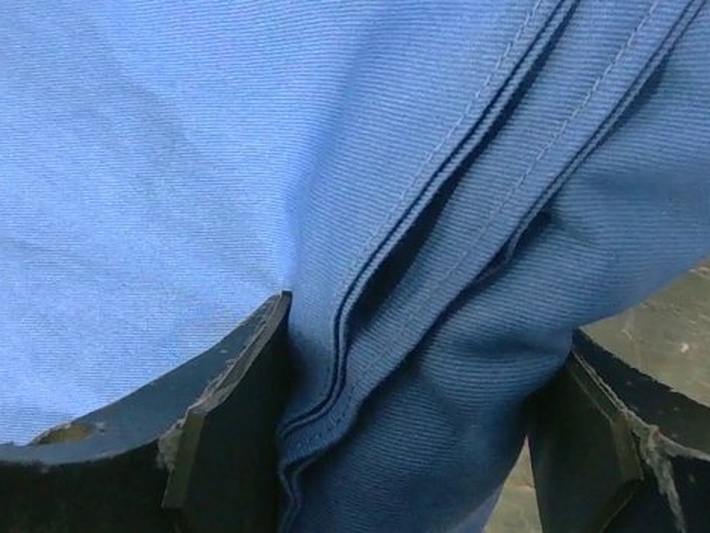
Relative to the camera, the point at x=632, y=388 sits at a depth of 3.4in.
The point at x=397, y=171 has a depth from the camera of 4.2in.
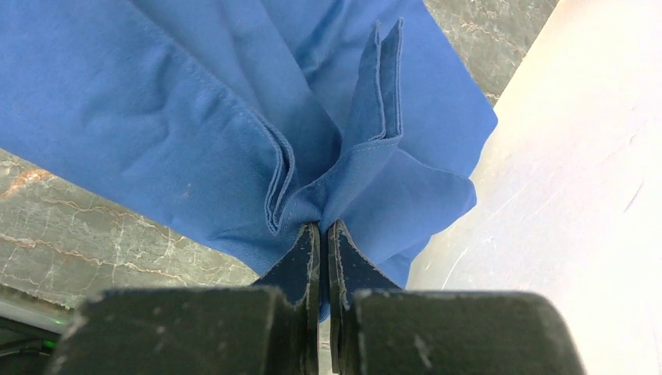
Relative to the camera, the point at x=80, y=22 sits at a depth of 7.8in.
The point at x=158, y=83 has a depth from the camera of 8.5in.
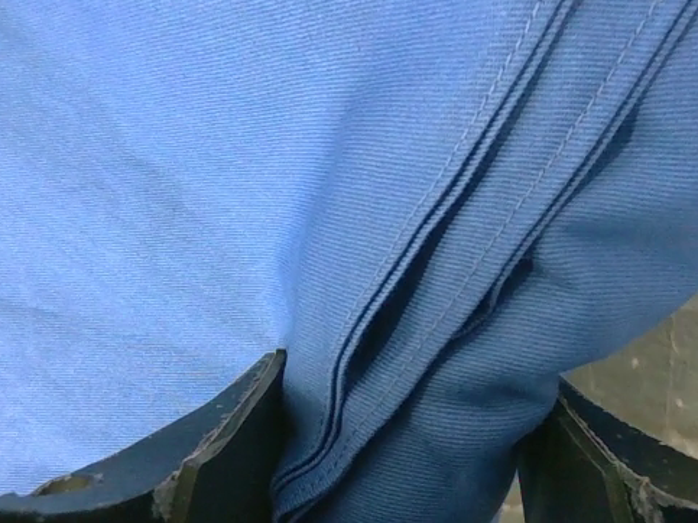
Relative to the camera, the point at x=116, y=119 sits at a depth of 6.9in.
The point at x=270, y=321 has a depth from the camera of 6.3in.
